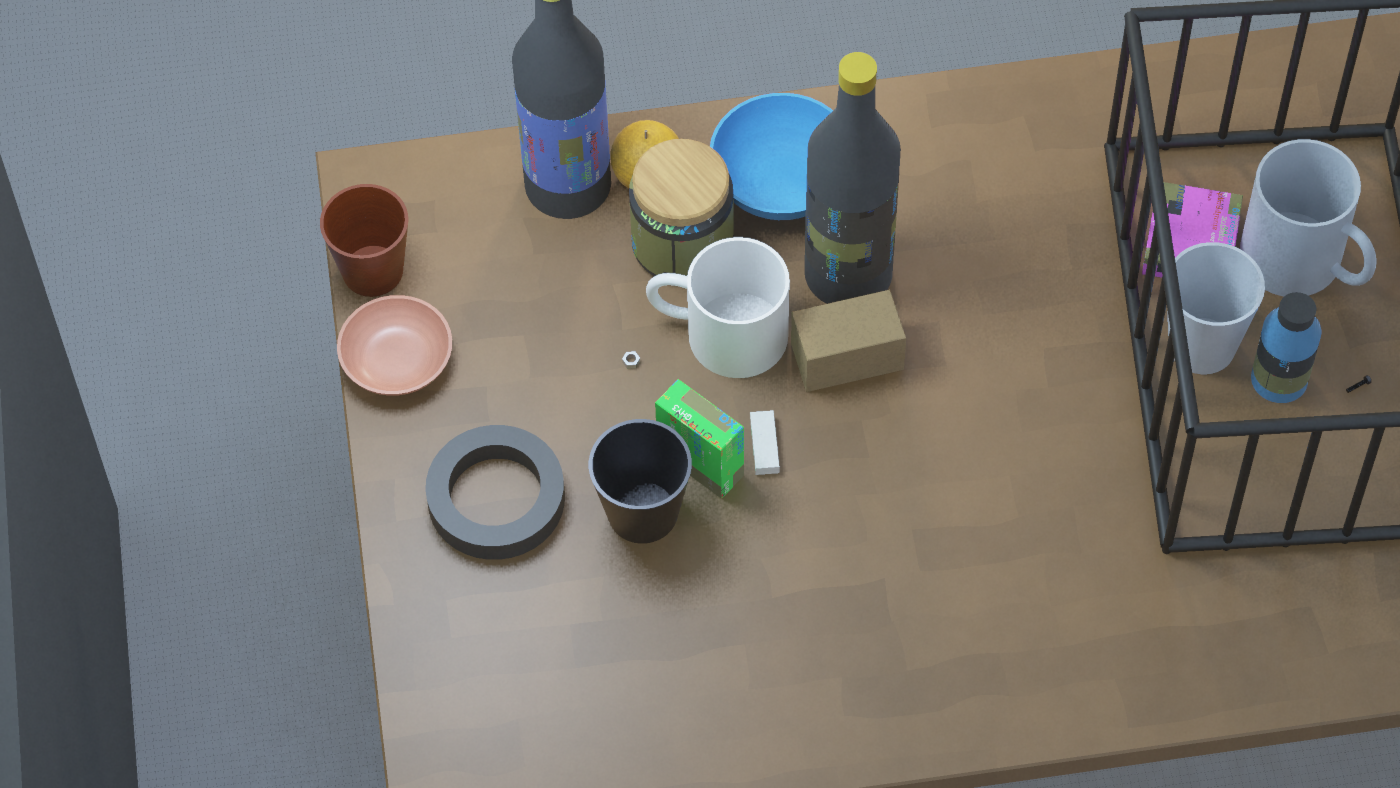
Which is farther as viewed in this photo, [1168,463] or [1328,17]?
[1328,17]

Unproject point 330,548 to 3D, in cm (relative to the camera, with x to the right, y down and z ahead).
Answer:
(-37.7, 15.8, 355.7)

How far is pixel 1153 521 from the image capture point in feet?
9.429

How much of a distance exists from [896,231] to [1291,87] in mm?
359

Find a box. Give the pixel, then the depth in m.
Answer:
[705,437], 2.823 m

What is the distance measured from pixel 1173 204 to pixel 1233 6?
0.197 metres

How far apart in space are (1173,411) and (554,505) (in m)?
0.510

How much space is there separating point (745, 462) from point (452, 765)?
36.0 centimetres

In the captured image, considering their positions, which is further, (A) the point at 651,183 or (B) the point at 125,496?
(B) the point at 125,496

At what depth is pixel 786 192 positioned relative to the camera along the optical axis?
3036mm

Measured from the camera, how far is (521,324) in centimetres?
297.7

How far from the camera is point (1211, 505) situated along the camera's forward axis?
2881mm

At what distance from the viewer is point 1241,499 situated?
278.4 cm

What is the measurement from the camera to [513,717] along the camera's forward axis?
2.792 m

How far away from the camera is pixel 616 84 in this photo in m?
3.841

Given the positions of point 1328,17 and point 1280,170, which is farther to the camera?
point 1328,17

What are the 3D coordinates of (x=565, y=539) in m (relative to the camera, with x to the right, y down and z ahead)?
(-0.111, 0.120, 2.872)

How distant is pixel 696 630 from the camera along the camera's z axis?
2.829 metres
